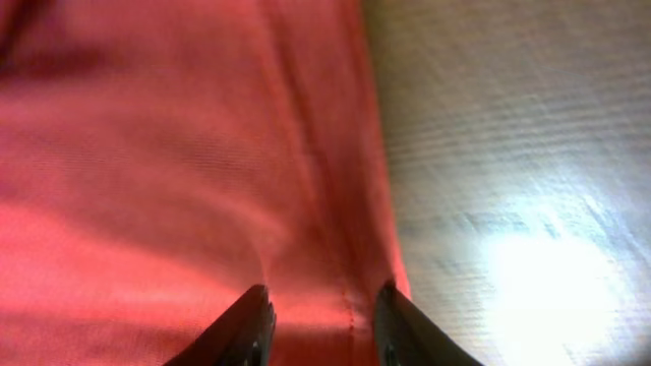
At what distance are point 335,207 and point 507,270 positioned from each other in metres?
0.050

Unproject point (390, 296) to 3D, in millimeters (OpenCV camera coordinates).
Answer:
(17, 29, 85)

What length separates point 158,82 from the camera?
0.082 metres

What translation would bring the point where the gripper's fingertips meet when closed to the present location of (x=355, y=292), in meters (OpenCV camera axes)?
(0.010, -0.001, 0.007)

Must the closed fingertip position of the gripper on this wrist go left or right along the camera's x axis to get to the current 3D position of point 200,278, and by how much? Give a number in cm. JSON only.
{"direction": "left", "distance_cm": 4.0}

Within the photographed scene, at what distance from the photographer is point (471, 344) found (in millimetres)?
102

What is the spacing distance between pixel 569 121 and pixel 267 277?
9.0 cm

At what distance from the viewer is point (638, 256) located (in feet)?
0.271

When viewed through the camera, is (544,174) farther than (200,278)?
No

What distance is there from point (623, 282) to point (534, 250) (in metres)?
0.024

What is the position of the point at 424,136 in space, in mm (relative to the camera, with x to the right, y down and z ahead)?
(24, -11, 79)

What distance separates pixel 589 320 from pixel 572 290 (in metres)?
0.012

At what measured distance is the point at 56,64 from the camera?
0.275 feet

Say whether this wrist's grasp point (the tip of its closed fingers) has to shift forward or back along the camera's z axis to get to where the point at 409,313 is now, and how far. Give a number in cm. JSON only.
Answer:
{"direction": "back", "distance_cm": 2.1}

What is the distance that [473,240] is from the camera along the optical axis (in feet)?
0.288

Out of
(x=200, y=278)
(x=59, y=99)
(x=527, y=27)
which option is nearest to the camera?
(x=527, y=27)

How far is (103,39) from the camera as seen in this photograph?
8.0cm

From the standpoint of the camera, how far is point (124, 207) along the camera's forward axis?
0.100 m

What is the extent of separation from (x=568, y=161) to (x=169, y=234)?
0.110 meters

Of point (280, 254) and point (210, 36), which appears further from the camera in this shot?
point (280, 254)

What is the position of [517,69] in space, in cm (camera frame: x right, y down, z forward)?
(4.2, -2.4, 7.0)

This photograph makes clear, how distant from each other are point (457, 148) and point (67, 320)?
15.5 centimetres

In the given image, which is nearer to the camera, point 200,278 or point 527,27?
point 527,27

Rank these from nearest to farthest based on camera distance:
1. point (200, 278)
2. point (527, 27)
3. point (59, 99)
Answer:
point (527, 27) → point (59, 99) → point (200, 278)

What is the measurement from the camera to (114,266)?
0.367 feet

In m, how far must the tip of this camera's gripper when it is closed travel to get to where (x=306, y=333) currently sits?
0.024

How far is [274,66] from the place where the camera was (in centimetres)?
7.7
